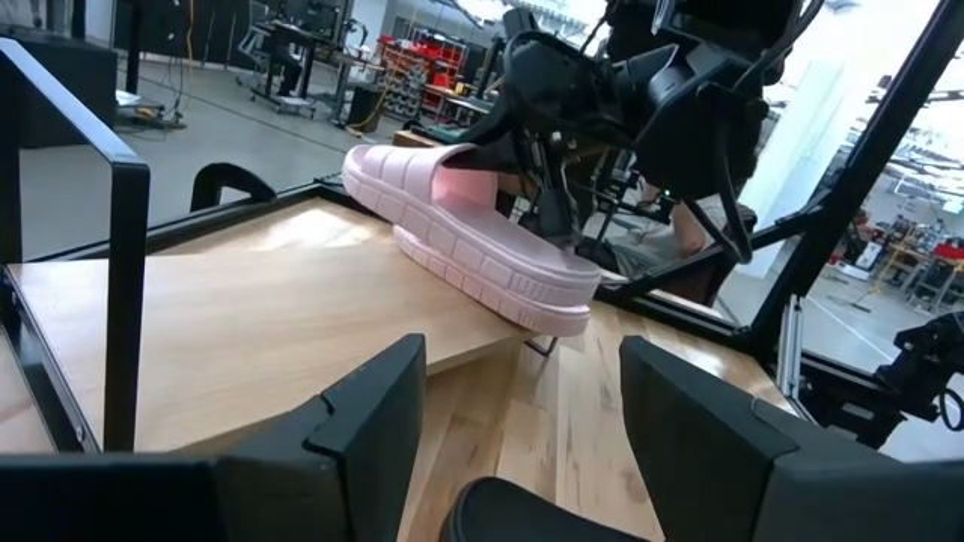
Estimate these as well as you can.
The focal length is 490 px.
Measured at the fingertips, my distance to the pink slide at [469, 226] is 311 millimeters.
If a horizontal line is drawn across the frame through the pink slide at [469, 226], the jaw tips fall below it.
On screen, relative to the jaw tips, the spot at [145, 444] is lower.
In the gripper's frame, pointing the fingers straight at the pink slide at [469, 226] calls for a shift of 25 millimeters to the left and 48 millimeters down.
